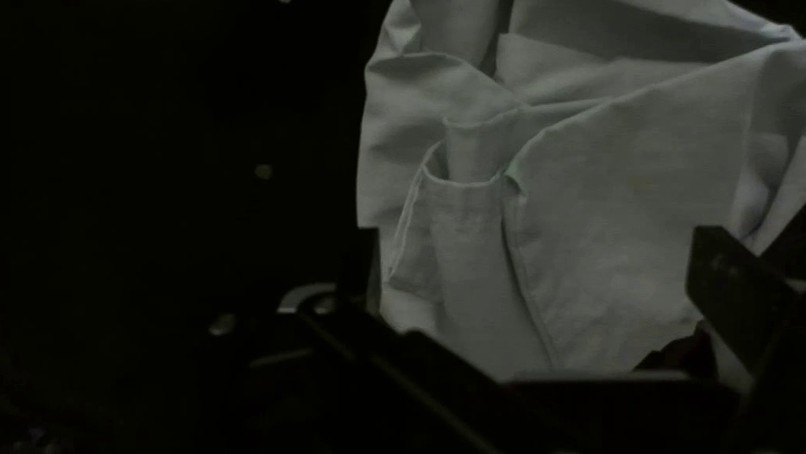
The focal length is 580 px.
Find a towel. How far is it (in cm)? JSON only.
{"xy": [622, 201], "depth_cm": 22.0}
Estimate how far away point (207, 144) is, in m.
0.214
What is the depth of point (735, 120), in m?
0.203
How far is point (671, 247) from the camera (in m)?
0.226
